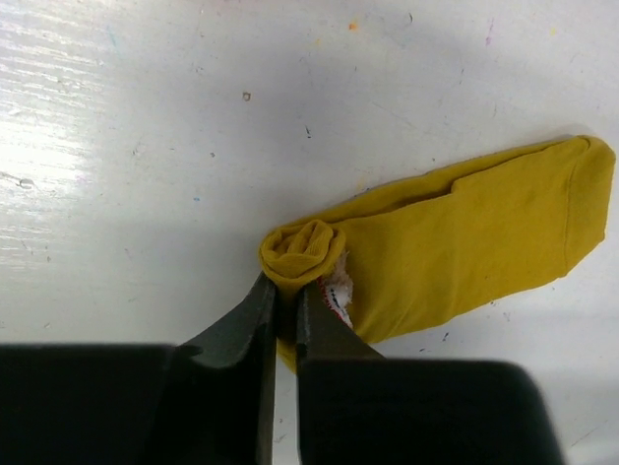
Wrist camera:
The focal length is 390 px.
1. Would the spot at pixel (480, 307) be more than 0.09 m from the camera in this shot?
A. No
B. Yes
B. Yes
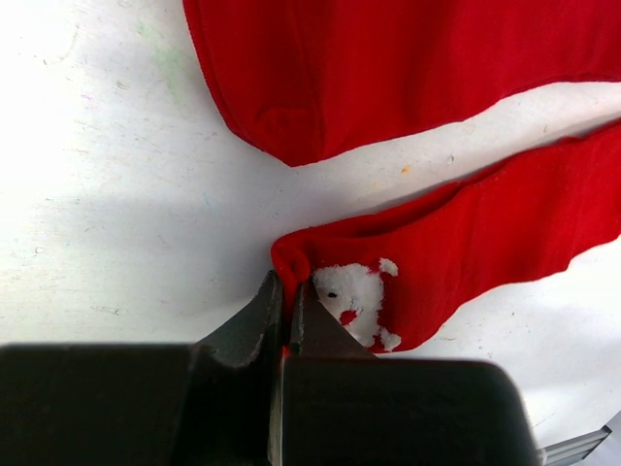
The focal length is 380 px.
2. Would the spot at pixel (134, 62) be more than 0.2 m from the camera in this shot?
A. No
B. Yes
A. No
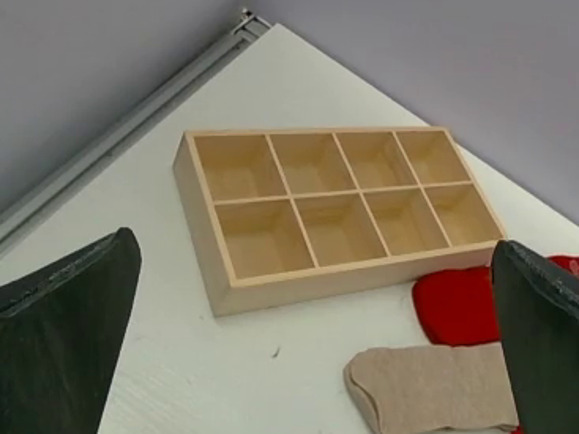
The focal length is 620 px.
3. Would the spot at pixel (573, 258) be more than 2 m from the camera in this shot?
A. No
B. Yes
A. No
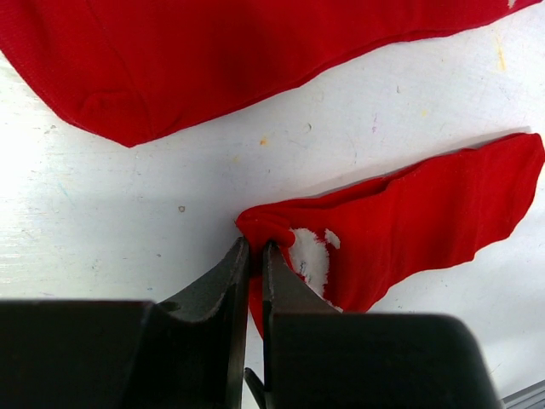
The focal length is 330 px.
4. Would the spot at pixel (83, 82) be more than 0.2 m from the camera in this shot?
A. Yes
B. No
B. No
